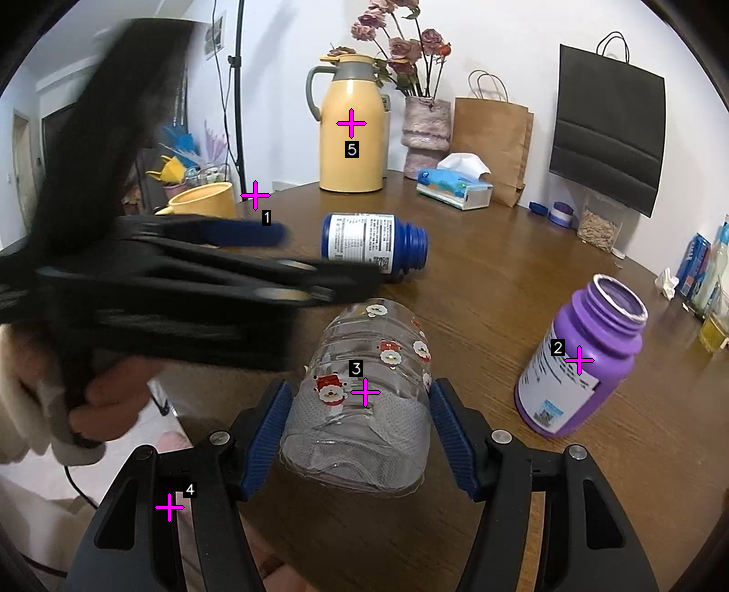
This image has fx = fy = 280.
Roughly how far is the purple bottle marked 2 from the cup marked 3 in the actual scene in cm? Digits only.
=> 11.1
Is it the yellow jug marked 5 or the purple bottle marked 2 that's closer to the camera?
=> purple bottle
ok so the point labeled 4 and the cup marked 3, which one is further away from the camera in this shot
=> cup marked 3
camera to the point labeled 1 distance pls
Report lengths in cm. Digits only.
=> 148.3
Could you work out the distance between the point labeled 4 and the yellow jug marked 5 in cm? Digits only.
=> 57.6
